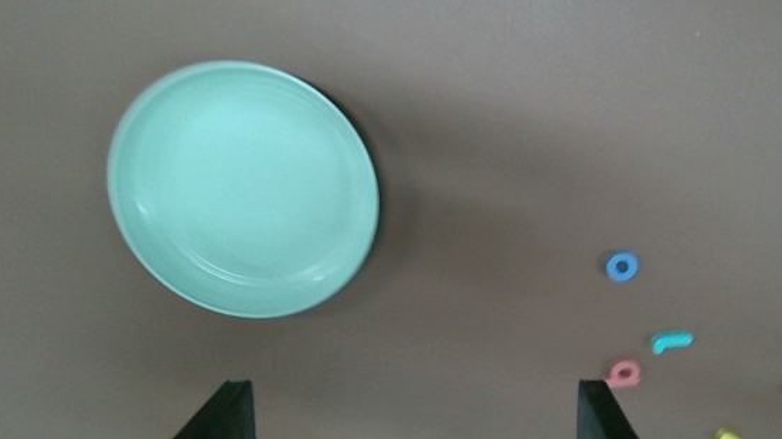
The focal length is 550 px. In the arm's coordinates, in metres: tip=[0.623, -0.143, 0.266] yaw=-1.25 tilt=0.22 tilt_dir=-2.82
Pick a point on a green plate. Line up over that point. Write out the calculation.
Green plate: at (244, 189)
Where the gripper would land: (437, 157)
Gap right in the image ~ -0.151 m
Gap up in the image ~ -0.022 m
Image right, in the arm's axes = (cos(yaw), sin(yaw)) = (cos(-1.25), sin(-1.25)) = (0.315, -0.949)
Image up, in the arm's axes = (-sin(yaw), cos(yaw)) = (0.949, 0.315)
Move = gap right * image right + gap up * image up = -0.151 * (0.315, -0.949) + (-0.022) * (0.949, 0.315) = (-0.068, 0.136) m
Target = tip + move = (0.623, -0.143) + (-0.068, 0.136) = (0.555, -0.007) m
Length of the move = sqrt((-0.068)**2 + 0.136**2) = 0.152 m
Lined up before moving (within 0.02 m)? 0.152 >= 0.02, so no
